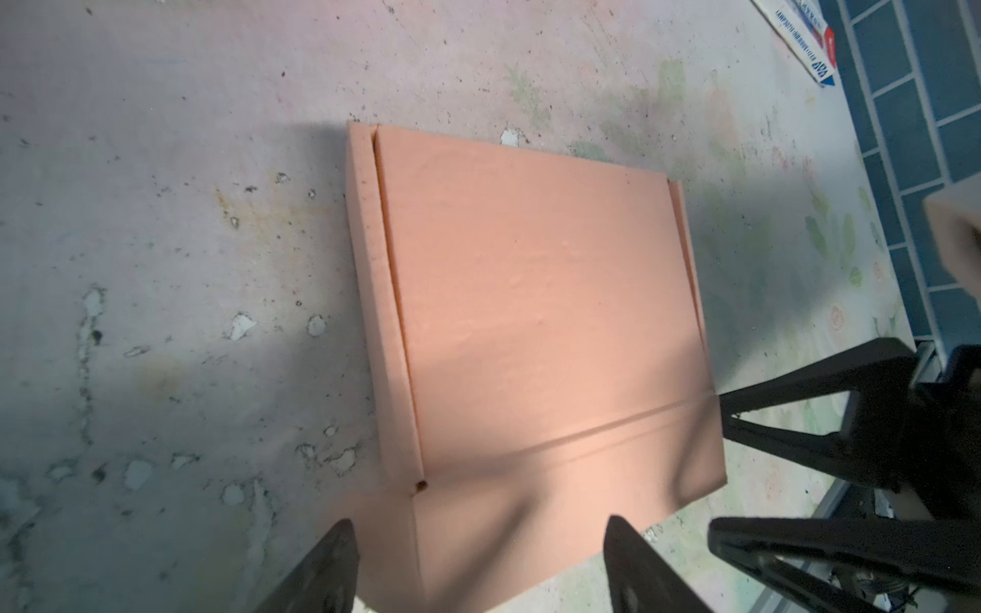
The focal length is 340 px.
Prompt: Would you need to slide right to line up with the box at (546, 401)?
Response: Yes.

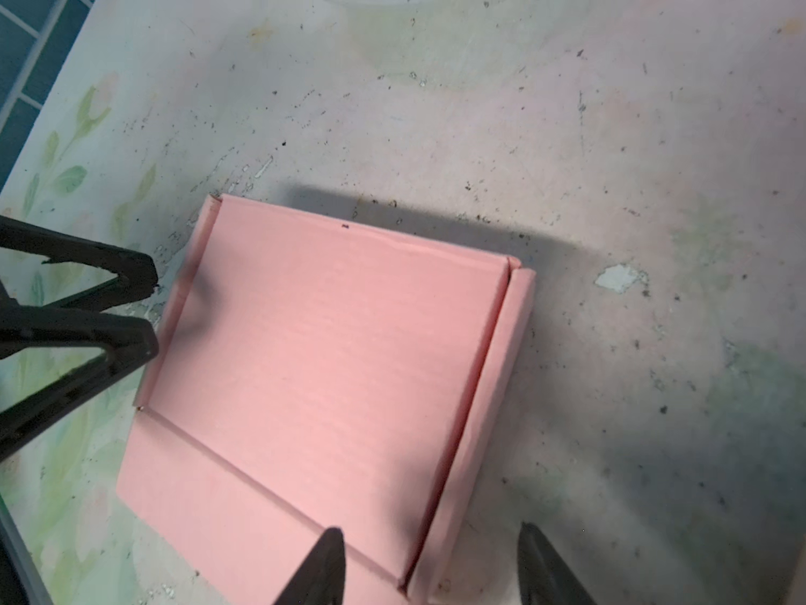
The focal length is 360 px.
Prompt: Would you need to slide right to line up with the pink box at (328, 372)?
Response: No.

